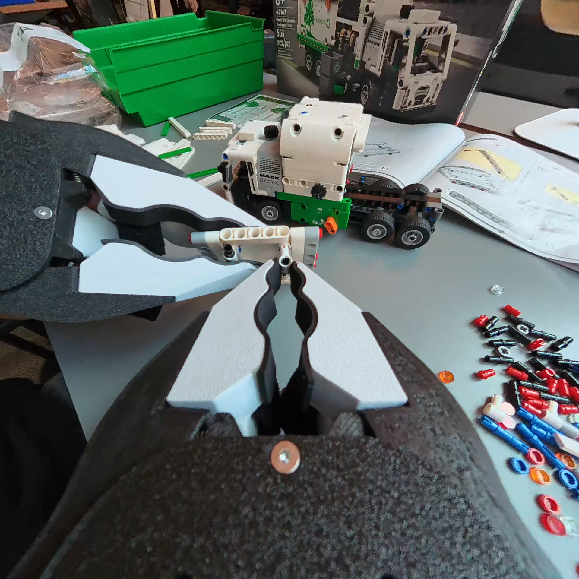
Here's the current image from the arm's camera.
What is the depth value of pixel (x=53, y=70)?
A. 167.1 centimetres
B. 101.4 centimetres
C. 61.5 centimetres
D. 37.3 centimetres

D

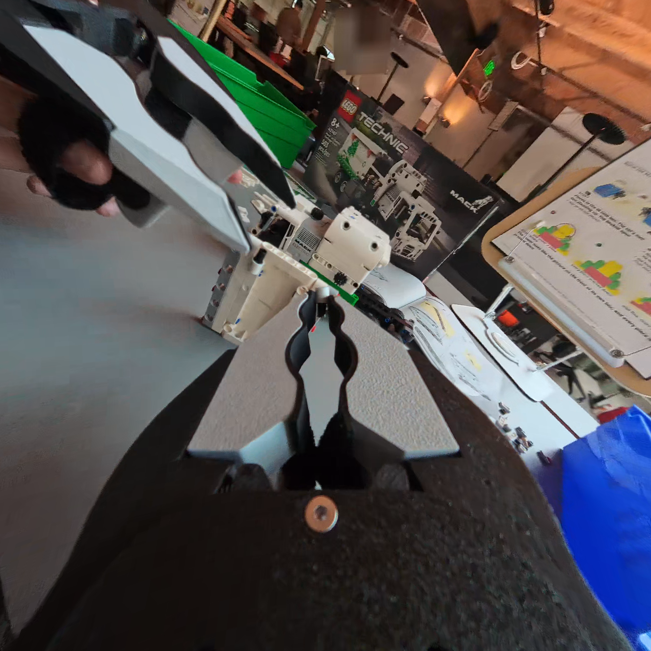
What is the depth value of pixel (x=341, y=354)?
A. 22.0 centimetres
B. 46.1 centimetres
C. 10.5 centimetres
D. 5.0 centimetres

C

